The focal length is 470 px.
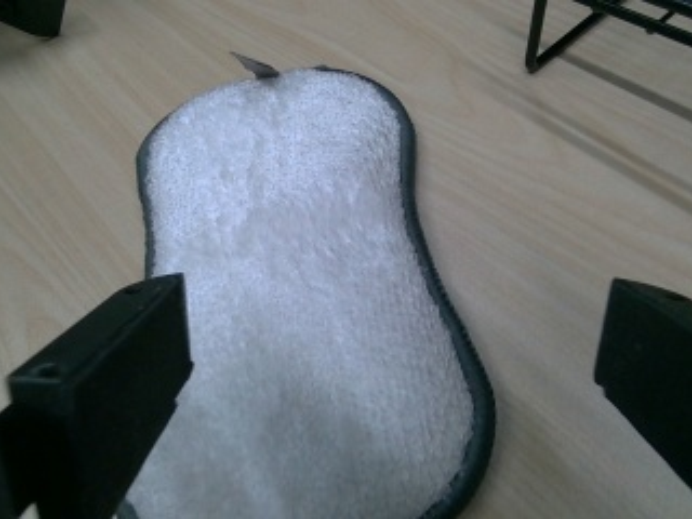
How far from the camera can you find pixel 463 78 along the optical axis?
0.187 m

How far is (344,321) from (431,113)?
0.306 ft

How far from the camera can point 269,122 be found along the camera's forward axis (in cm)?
17.1

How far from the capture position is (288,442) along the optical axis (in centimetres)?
12.2

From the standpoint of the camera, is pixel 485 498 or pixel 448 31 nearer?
pixel 485 498

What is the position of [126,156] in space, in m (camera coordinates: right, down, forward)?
(-0.089, -0.042, 0.191)

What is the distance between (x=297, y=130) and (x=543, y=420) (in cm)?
12.1

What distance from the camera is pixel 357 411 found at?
123 mm

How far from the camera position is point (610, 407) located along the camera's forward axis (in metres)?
0.121

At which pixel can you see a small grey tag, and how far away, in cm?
(256, 68), 20.2 cm

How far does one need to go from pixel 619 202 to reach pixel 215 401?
13.9cm

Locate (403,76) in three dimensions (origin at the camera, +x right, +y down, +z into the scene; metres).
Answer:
(0.024, -0.075, 0.193)

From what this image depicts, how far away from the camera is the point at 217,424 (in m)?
0.128

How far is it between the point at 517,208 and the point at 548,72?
0.068m

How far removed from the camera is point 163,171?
16.8cm

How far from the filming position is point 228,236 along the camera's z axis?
0.151m

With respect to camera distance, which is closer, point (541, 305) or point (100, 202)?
point (541, 305)

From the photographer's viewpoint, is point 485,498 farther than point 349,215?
No
